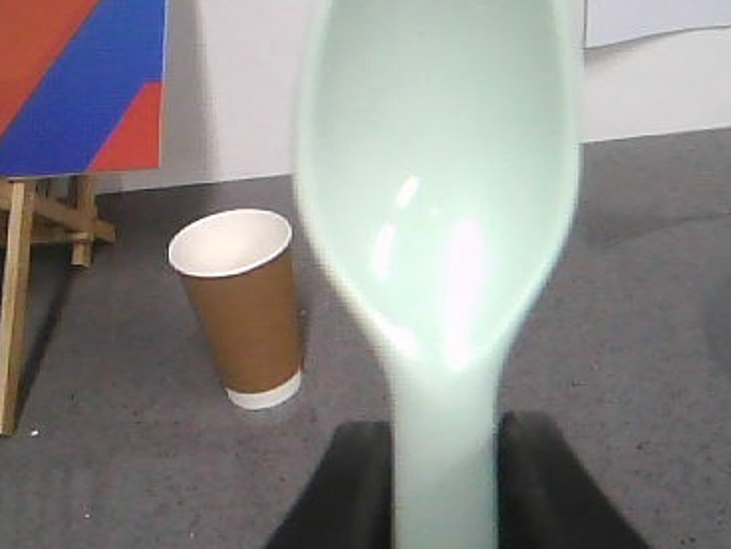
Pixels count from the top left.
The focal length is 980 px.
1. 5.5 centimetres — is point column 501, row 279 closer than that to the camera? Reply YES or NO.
NO
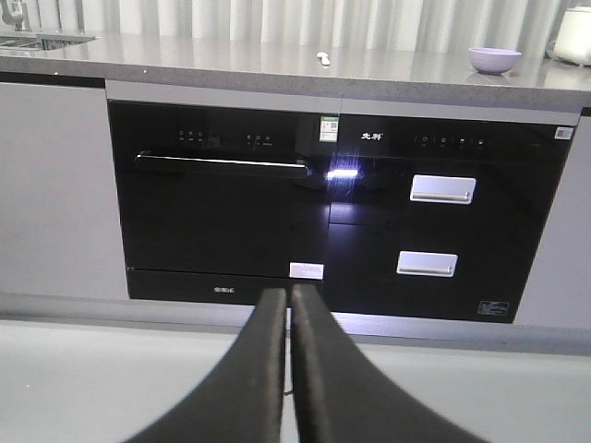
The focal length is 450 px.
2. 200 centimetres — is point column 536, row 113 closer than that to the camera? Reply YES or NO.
YES
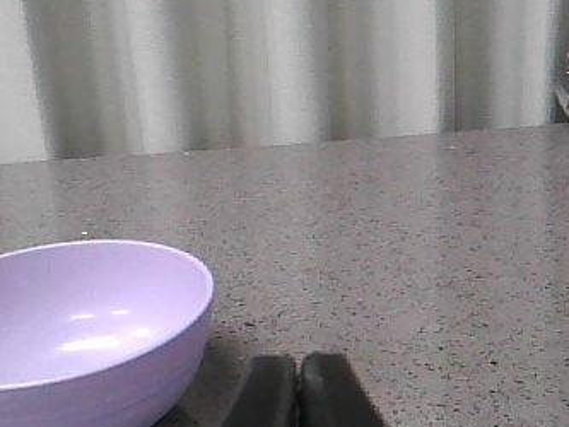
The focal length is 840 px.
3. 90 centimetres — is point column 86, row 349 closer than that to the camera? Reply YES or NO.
YES
